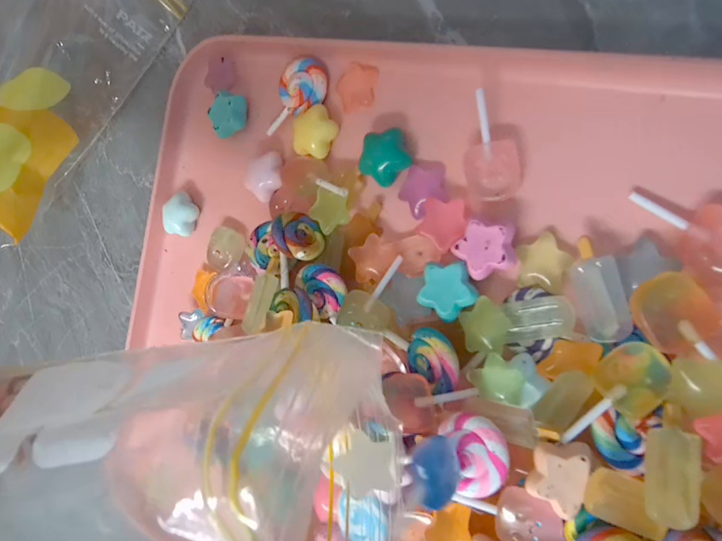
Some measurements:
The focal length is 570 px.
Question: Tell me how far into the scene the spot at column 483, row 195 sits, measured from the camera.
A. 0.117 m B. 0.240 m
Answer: B

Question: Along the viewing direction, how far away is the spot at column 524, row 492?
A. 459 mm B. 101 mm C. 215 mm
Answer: C

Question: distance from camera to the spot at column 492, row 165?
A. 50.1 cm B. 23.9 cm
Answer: B

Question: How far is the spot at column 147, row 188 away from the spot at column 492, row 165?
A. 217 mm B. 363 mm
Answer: A

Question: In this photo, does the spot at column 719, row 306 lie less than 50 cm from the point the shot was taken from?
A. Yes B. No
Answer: A

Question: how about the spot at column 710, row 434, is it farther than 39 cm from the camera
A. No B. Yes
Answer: A

